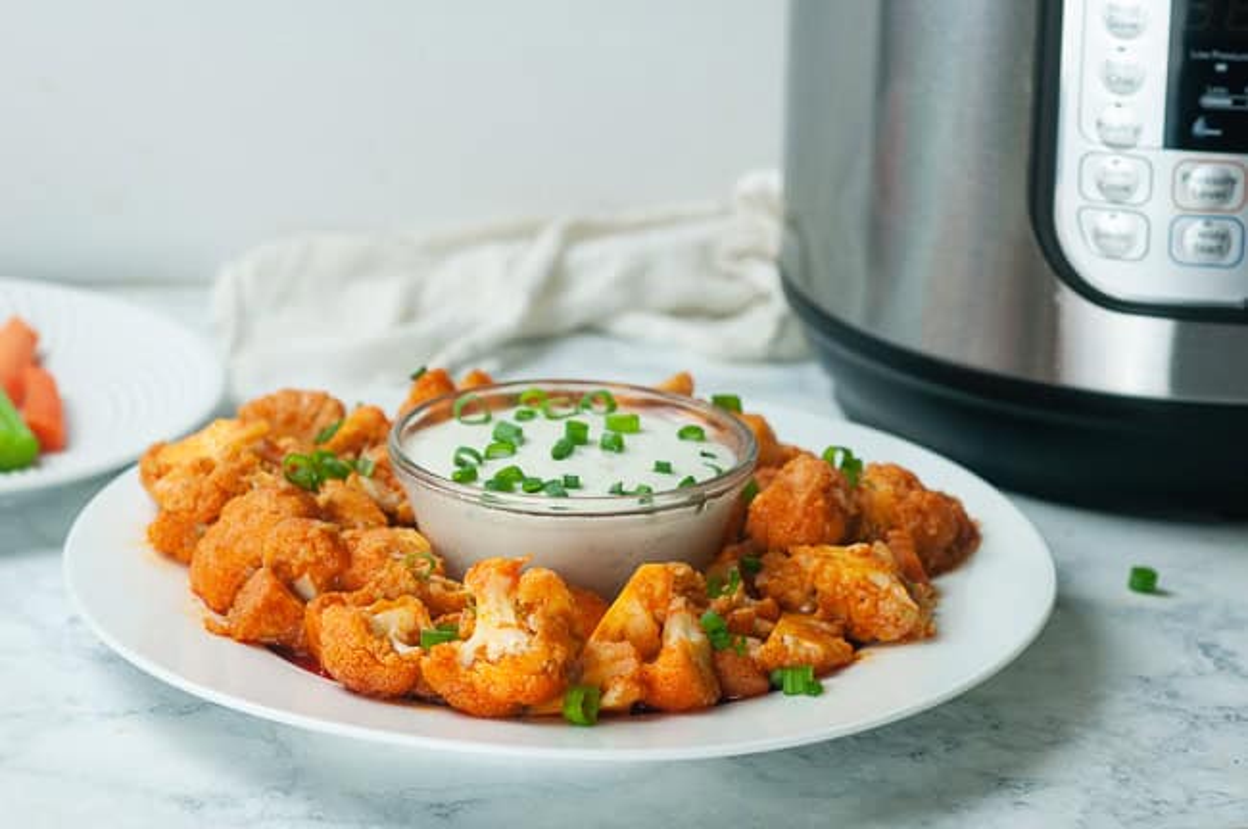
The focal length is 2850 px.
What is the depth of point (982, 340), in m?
0.862
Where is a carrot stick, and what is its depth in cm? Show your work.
Position in the image: (43, 409)
Opposite edges: (31, 363), (54, 450)
Size in the image = √((54 - 31)² + (450 - 363)²) = 90 px
Real size ≈ 3.0 cm
Depth = focal length · real size / size in the image = 2850 · 3.0 / 90 = 95.0 cm
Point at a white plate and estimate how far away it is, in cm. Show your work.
Position in the image: (772, 722)
Opposite edges: (112, 645), (1041, 622)
Size in the image = √((1041 - 112)² + (645 - 622)²) = 929 px
Real size ≈ 23.8 cm
Depth = focal length · real size / size in the image = 2850 · 23.8 / 929 = 73.0 cm
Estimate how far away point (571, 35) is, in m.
1.173
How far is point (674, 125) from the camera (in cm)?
119.8
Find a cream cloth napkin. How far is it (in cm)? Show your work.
Position in the image: (507, 294)
Opposite edges: (214, 317), (772, 265)
Size in the image = √((772 - 214)² + (317 - 265)²) = 560 px
Real size ≈ 22.2 cm
Depth = focal length · real size / size in the image = 2850 · 22.2 / 560 = 113.0 cm
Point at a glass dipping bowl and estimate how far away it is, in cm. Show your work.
Position in the image: (575, 519)
Opposite edges: (409, 496), (740, 499)
Size in the image = √((740 - 409)² + (499 - 496)²) = 331 px
Real size ≈ 8.8 cm
Depth = focal length · real size / size in the image = 2850 · 8.8 / 331 = 75.8 cm
